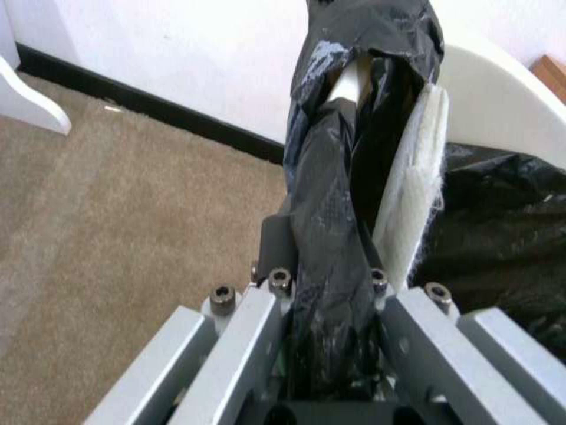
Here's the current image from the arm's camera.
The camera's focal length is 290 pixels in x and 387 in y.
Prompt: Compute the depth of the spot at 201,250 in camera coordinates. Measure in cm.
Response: 60.5 cm

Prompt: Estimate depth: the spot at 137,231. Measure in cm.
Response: 57.3 cm

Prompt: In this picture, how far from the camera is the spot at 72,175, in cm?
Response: 57.4 cm

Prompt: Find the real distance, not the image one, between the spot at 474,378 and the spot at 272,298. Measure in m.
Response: 0.051 m

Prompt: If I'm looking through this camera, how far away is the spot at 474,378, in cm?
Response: 6.3 cm

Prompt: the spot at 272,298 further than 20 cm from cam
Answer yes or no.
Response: No

